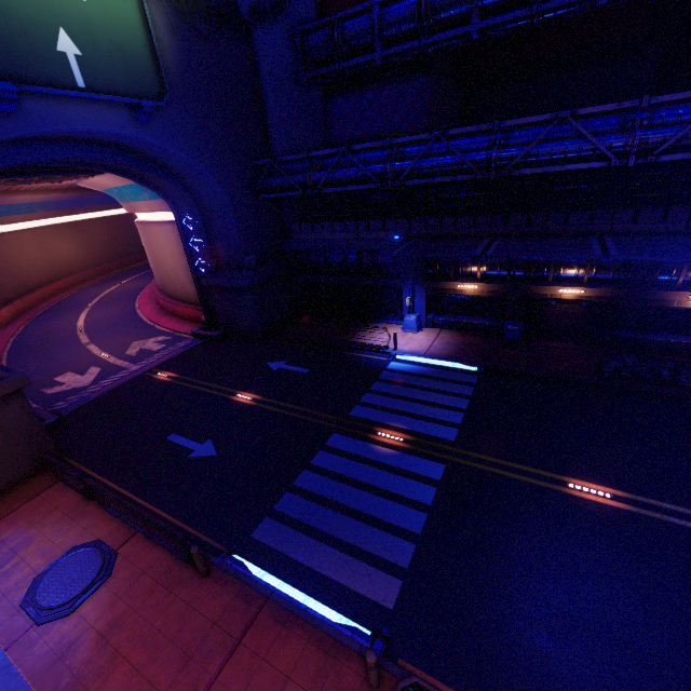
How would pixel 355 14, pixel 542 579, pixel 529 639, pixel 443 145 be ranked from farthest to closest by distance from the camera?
pixel 355 14
pixel 443 145
pixel 542 579
pixel 529 639

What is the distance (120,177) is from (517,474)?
26645mm

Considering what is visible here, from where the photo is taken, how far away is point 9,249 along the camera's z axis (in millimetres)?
36969

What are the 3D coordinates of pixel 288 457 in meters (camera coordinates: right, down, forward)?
(-2.17, 4.28, 13.23)

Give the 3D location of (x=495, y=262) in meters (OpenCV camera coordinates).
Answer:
(8.12, -4.49, 18.77)

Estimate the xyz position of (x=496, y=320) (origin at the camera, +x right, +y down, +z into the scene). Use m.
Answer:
(8.84, -1.49, 20.28)

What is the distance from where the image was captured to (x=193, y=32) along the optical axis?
17297 mm

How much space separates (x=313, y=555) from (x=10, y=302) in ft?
141

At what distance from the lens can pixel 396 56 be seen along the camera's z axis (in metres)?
19.2

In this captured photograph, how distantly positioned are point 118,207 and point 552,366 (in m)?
62.5

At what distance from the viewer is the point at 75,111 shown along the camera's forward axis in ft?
44.4

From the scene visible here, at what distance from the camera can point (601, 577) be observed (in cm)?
844

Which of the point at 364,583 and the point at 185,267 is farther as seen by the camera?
the point at 185,267

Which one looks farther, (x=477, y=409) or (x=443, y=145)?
(x=443, y=145)

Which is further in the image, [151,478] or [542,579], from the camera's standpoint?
[151,478]

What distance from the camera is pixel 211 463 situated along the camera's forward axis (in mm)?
13344

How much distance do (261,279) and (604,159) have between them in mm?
18694

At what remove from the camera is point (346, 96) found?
21672 millimetres

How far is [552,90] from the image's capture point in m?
22.7

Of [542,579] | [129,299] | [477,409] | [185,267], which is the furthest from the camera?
[129,299]

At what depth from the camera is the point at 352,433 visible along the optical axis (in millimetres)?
14078

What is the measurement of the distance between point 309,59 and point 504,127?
42.7 feet

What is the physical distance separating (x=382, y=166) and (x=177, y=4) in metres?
12.2
